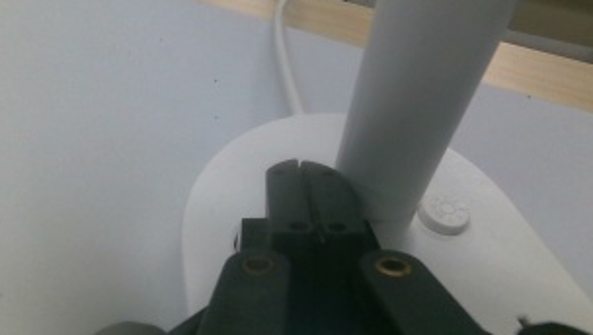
Q: what depth is the point at column 238, row 195 at
Use metres. Leave out the unit.
A: 0.121
Q: Point to the lamp stem.
A: column 434, row 65
Q: Depth-wise, which is further back, the small round white button or the point at column 106, row 76?
A: point at column 106, row 76
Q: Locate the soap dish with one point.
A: Soap dish not found.
